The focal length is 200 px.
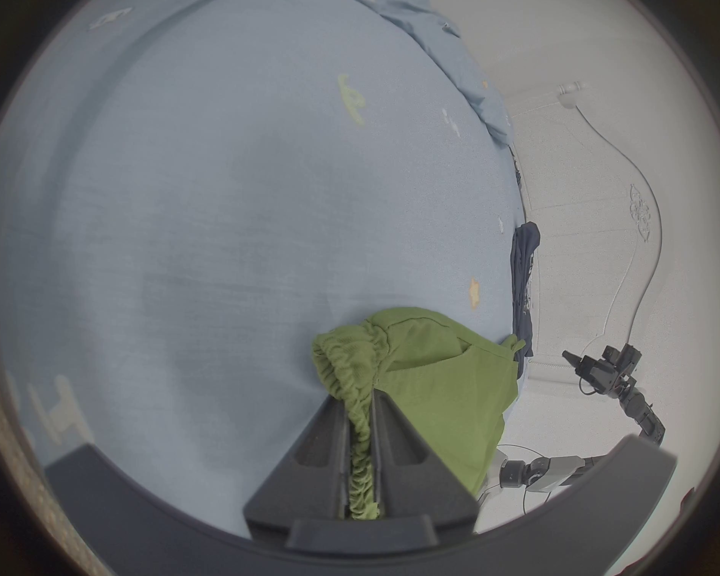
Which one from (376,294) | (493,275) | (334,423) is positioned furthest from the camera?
(493,275)

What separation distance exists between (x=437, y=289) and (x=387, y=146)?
0.384 ft

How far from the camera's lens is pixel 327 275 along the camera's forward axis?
3.64 inches

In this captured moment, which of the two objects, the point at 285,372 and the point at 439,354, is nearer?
the point at 285,372

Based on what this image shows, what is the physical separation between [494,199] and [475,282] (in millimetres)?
234

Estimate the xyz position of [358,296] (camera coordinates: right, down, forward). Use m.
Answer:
(-0.001, 0.004, 0.104)

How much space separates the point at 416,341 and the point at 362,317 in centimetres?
4.2

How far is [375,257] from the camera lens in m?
0.113

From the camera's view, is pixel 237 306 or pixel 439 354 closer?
pixel 237 306

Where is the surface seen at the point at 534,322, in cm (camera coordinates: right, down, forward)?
(75.3, 14.8, 66.8)

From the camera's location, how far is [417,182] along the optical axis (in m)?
0.145

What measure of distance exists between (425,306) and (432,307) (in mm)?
10

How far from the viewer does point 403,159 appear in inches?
5.30

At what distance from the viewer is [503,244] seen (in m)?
0.339

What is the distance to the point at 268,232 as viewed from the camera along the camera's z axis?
0.075 meters

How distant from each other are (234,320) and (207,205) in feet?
0.147

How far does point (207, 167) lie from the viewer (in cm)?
5.7

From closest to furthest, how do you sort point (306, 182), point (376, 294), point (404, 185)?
point (306, 182) → point (376, 294) → point (404, 185)

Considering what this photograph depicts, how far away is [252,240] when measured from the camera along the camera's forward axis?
0.231ft

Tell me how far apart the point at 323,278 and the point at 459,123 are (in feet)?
1.197

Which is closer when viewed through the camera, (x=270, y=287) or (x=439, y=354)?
(x=270, y=287)

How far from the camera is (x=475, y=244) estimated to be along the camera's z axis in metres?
0.224

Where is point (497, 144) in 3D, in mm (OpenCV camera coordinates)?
(468, -485, 490)
